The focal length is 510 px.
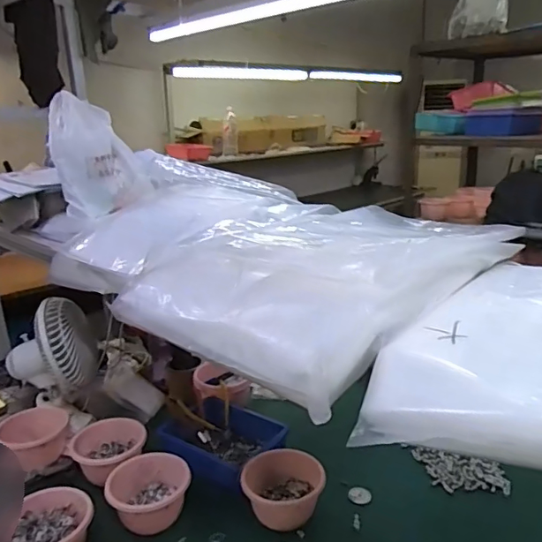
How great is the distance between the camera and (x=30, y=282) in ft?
6.80

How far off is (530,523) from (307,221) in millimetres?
653

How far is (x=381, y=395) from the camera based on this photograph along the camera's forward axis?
19.25 inches

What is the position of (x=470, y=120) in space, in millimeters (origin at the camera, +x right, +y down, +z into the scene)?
(777, -586, 1993)

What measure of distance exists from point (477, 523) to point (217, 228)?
2.254 feet

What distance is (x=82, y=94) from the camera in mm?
1364

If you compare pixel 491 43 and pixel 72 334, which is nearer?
pixel 72 334

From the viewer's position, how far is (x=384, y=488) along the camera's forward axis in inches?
39.02

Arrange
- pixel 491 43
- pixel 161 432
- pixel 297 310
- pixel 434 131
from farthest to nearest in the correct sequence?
pixel 434 131 → pixel 491 43 → pixel 161 432 → pixel 297 310

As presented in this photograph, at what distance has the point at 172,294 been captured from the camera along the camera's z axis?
2.157 feet

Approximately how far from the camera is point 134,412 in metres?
1.23

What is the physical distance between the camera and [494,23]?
5.988 feet

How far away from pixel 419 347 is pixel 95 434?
2.580 feet

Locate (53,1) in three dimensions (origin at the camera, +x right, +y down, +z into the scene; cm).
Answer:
(-54.0, -66.8, 127.0)

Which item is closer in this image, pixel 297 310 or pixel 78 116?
pixel 297 310

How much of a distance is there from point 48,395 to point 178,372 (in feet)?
1.02

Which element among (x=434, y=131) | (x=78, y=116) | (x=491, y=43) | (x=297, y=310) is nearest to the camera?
(x=297, y=310)

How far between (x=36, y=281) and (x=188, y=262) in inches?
65.96

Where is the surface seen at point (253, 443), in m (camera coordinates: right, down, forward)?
(-0.037, 0.376, 1.104)

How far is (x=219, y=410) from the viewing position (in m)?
1.17

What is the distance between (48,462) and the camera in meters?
1.05

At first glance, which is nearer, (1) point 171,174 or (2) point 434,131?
(1) point 171,174

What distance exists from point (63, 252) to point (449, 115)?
1.74m
